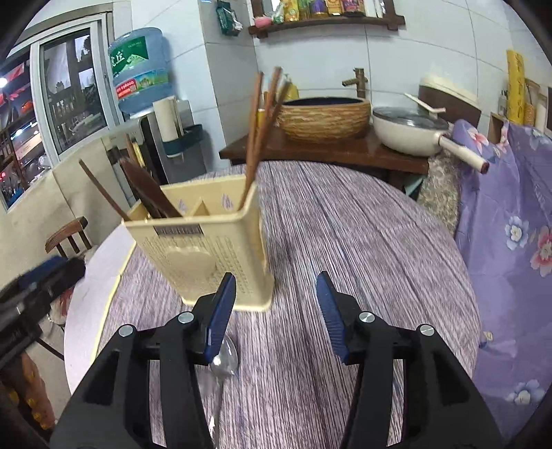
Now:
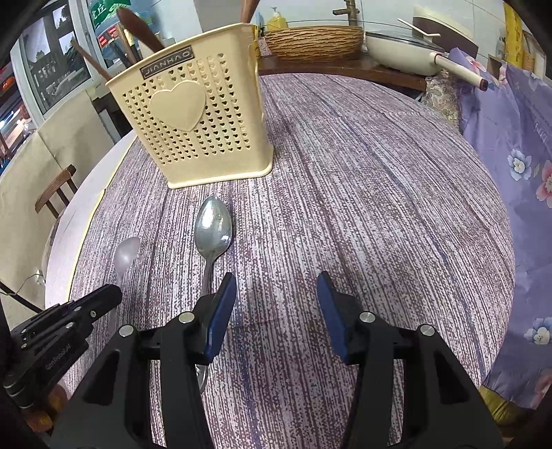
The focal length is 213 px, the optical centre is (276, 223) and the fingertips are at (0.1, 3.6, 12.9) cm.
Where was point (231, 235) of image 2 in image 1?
[237, 364]
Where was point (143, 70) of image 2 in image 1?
[157, 229]
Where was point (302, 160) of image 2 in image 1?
[297, 297]
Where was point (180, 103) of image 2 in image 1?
[193, 261]
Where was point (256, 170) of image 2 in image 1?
[258, 305]
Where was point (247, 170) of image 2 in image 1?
[250, 304]
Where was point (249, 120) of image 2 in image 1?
[252, 276]
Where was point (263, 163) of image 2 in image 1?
[264, 299]
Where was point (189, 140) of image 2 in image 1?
[201, 281]
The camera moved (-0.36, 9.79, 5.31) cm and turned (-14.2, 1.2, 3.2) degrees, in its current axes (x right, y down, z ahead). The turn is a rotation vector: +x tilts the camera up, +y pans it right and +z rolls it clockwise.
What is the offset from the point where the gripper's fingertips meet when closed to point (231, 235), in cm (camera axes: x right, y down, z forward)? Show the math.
Match in image 1: (237, 364)
Lens distortion: too large to triangulate
Depth: about 17.6 cm
Right of the camera = (x - centre x) * depth / focal length = (231 - 276) * 17.6 / 213 = -3.7 cm
Down from the camera = (y - centre y) * depth / focal length = (235 - 223) * 17.6 / 213 = 1.0 cm
From the fingertips = (right, down, depth) - fingertips = (-3.7, 1.0, 17.6) - (0.1, 3.6, 12.9) = (-3.8, -2.6, 4.7) cm
Is that point where the fingertips would close? no
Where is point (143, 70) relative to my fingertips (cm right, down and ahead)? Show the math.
Match in image 1: (157, 229)
Lens distortion: too large to triangulate
Depth: about 11.8 cm
Right of the camera: about -11.3 cm
Down from the camera: about -13.0 cm
From the fingertips = (right, down, depth) - fingertips = (-11.3, -13.0, 11.8) - (0.1, 3.6, 12.9) = (-11.4, -16.6, -1.1) cm
Is that point where the fingertips would close? no
